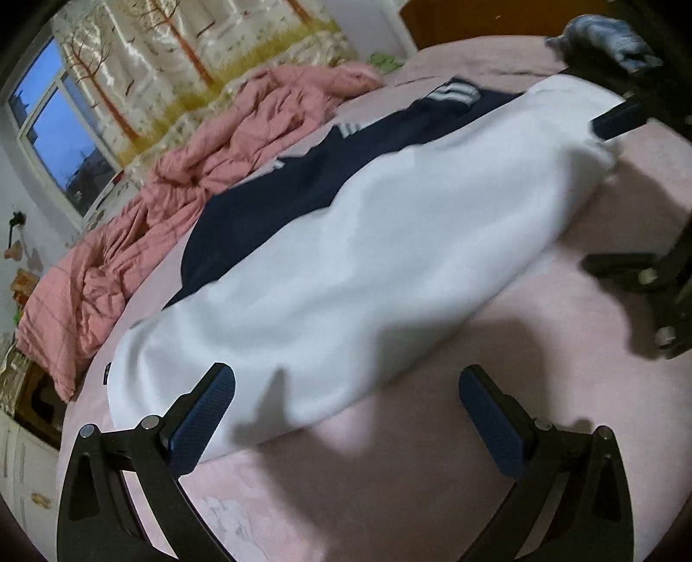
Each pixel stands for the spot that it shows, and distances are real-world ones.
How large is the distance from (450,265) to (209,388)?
124mm

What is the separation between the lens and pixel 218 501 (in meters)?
0.109

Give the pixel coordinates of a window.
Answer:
(56, 129)

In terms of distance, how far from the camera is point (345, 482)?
0.317 ft

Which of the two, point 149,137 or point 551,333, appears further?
point 149,137

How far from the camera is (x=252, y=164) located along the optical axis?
602mm

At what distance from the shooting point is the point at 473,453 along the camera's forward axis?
83 millimetres

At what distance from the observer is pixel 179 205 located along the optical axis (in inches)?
23.91

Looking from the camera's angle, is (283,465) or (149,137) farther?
(149,137)

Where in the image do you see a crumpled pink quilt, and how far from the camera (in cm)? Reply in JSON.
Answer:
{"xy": [181, 207], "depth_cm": 61.2}

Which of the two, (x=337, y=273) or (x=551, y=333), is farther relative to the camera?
(x=337, y=273)

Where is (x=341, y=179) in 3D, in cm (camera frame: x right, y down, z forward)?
(-0.4, -13.2, 30.3)

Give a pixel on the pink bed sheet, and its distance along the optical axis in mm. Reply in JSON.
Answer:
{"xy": [389, 496], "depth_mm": 85}

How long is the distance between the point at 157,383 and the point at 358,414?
0.154 meters

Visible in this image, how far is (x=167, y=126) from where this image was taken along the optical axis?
80.3cm

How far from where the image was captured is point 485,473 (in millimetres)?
75

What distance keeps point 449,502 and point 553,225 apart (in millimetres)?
152

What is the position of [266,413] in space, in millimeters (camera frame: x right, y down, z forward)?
(-42, 68, 129)

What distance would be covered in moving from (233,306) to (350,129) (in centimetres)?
38.7

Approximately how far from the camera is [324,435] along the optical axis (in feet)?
0.387
